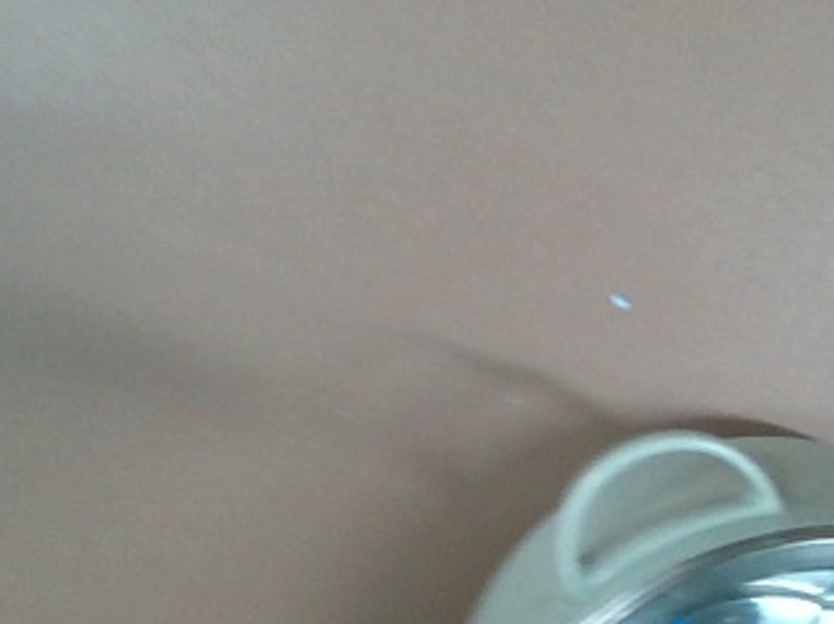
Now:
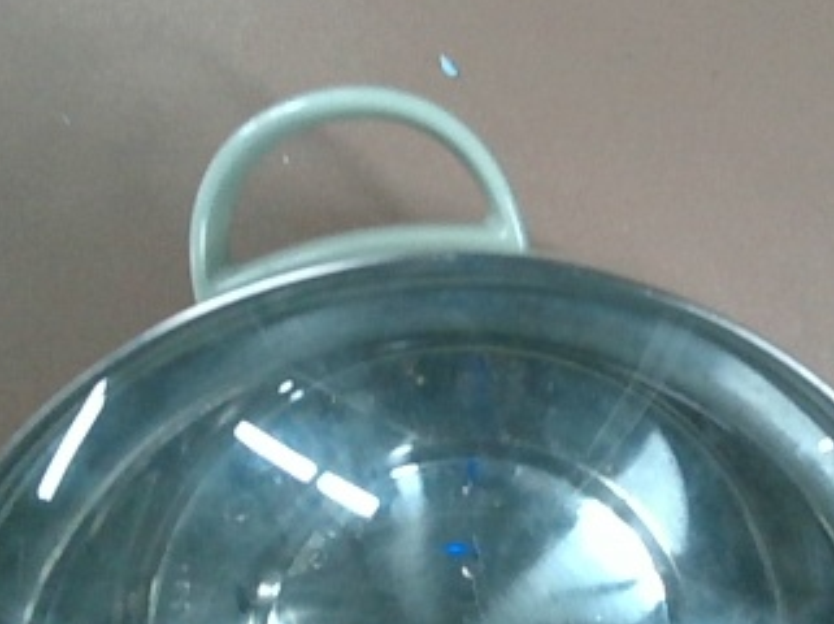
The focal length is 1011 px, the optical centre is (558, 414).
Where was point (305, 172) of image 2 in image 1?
[533, 409]
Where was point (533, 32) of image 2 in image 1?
[678, 261]
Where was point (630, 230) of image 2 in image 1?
[782, 386]
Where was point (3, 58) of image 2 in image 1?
[294, 385]
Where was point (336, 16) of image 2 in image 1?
[529, 289]
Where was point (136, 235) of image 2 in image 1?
[420, 486]
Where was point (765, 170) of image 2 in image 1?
out of view
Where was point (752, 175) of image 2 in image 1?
out of view
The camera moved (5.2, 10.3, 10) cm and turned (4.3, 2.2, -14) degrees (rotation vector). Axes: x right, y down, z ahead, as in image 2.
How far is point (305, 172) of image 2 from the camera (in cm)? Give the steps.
Match in image 1: (533, 409)
Lens distortion: small
Corrected for the turn = (533, 409) rotated by (-4.3, -2.2, 14) degrees = (487, 474)
Disparity in y = 474 - 172 = 302 px
Pixels from centre = 474 - 414 = 60 px
Depth = (focal length * move down - pixels from centre * move ahead) / disparity = (1011 * 10.3 - 60 * 10) / 302 = (10413.3 - 600) / 302 = 9813.3 / 302 = 32.5 cm
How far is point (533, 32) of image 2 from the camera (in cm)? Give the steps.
Match in image 1: (678, 261)
Lens distortion: small
Corrected for the turn = (678, 261) rotated by (-4.3, -2.2, 14) degrees = (662, 366)
Disparity in y = 366 - 32 = 334 px
Pixels from centre = 366 - 414 = -48 px
Depth = (focal length * move down - pixels from centre * move ahead) / disparity = (1011 * 10.3 - (-48) * 10) / 334 = (10413.3 - (-480)) / 334 = 10893.3 / 334 = 32.6 cm
